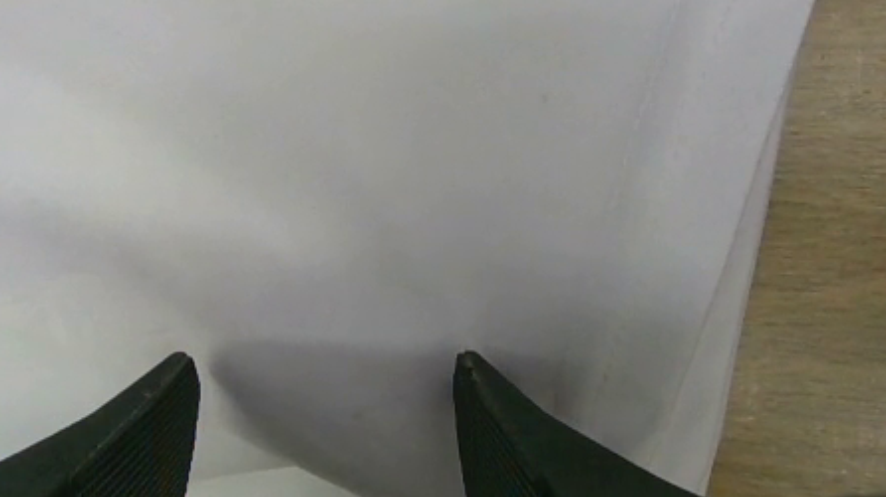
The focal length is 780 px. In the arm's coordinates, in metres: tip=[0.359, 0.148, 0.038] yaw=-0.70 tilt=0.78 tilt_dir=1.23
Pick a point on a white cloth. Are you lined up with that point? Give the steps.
White cloth: at (54, 132)
Where the gripper would land if lowered vertically: (353, 346)
Gap right in the picture ≈ -0.075 m
Gap up in the picture ≈ 0.047 m
Picture right, in the arm's axes = (cos(yaw), sin(yaw)) = (cos(-0.70), sin(-0.70)) = (0.765, -0.644)
Picture up, in the arm's axes = (-sin(yaw), cos(yaw)) = (0.644, 0.765)
Move = gap right · picture right + gap up · picture up = -0.075 · (0.765, -0.644) + 0.047 · (0.644, 0.765) = (-0.027, 0.084) m
Target = tip + move = (0.359, 0.148) + (-0.027, 0.084) = (0.332, 0.232) m
Distance to move = √((-0.027)² + 0.084²) = 0.088 m
Lined up (within 0.02 m)? 0.088 ≥ 0.02, so no
